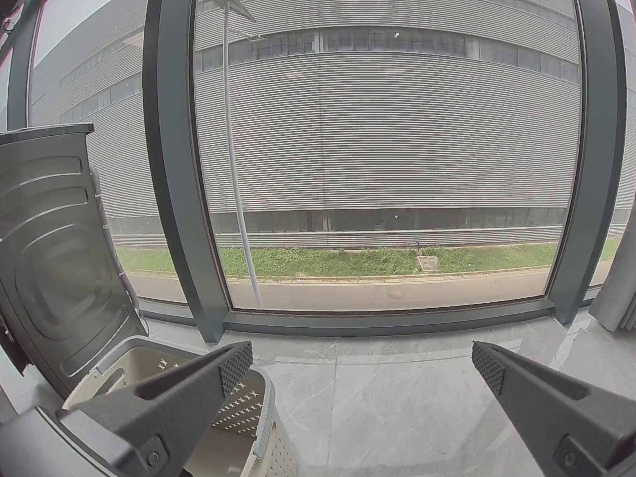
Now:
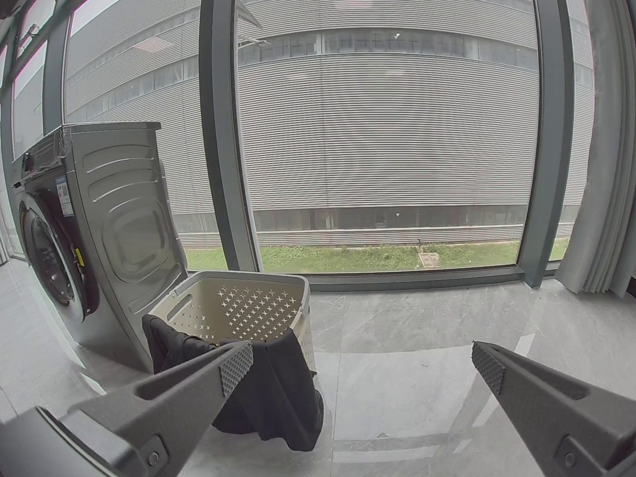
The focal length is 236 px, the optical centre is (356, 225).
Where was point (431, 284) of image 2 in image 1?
[447, 326]
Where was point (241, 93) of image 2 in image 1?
[202, 80]
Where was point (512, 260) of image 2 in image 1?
[541, 290]
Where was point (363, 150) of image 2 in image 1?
[364, 154]
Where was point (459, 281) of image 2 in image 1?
[481, 320]
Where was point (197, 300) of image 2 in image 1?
[133, 372]
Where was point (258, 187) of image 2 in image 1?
[225, 203]
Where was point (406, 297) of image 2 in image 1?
[415, 345]
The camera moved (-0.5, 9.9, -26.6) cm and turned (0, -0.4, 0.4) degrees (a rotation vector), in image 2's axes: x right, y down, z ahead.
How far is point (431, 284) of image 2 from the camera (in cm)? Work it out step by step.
Match in image 1: (447, 326)
Lens distortion: too large to triangulate
Estimated depth: about 110.5 cm
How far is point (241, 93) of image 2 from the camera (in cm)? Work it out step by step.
Match in image 1: (202, 80)
Lens distortion: too large to triangulate
Estimated depth: about 88.4 cm
